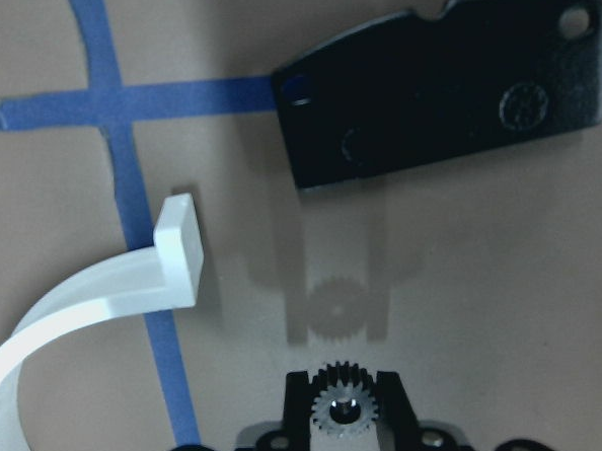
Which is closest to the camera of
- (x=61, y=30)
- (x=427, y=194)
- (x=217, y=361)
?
(x=61, y=30)

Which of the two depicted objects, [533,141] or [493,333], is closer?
[533,141]

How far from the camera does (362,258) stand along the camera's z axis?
158 mm

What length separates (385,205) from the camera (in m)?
0.151

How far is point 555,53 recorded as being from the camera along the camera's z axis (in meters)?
0.124

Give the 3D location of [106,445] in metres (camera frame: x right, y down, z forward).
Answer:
(-0.077, 0.088, 0.186)

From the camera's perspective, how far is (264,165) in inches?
5.67

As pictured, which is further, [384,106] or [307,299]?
[307,299]

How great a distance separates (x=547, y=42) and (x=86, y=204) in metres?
0.140

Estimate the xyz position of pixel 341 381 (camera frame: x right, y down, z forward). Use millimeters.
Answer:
(13, 51, 151)

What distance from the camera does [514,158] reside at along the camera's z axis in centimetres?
14.6

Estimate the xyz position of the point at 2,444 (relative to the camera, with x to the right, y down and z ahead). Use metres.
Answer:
(-0.108, 0.079, 0.169)

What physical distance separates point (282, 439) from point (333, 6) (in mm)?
114

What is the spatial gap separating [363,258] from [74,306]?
0.089 m

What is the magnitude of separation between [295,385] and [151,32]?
0.368 feet

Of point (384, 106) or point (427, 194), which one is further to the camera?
point (427, 194)

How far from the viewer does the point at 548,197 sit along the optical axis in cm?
15.2

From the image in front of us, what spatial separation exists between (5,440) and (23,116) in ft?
0.391

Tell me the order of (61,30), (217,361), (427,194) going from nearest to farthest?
(61,30), (427,194), (217,361)

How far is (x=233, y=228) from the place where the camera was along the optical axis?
5.98 inches

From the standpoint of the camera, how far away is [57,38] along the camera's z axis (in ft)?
0.421

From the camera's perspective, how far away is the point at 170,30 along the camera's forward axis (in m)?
0.129

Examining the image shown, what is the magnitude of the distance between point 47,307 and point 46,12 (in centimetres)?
8.4
